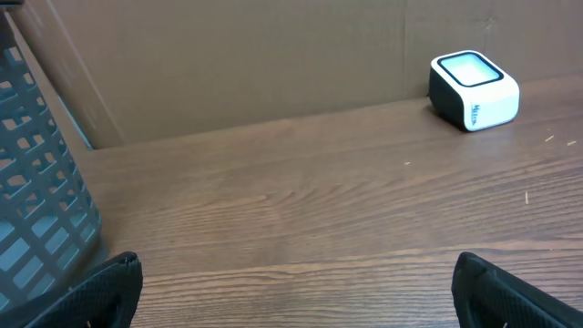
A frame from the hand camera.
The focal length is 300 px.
<question>The white barcode scanner near x=475, y=92 on the left side of the tool?</question>
<answer>No.</answer>
<question>How far ahead of the fingertips, in the direction they point, is the white barcode scanner near x=475, y=92? [cm] Digits only.</question>
<answer>36.1</answer>
